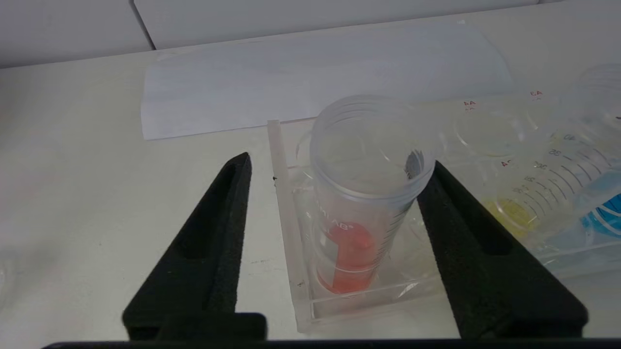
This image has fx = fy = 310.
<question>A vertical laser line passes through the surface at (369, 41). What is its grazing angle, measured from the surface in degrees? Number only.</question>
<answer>89</answer>
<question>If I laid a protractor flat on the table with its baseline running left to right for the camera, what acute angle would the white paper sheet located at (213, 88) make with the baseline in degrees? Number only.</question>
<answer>10</answer>
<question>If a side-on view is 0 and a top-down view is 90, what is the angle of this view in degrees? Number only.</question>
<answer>58</answer>
